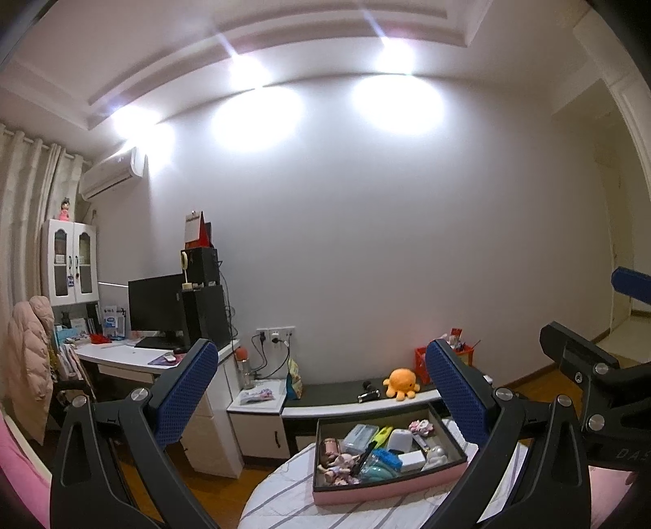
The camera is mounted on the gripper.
Prompt: Let me know the depth of the surface at (289, 111).
Response: 1.51 m.

Prompt: What's the depth to the surface at (134, 311)?
Response: It's roughly 1.38 m from the lens.

Prompt: What's the distance from my viewpoint to the surface at (320, 182)?
Response: About 1.49 m from the camera.

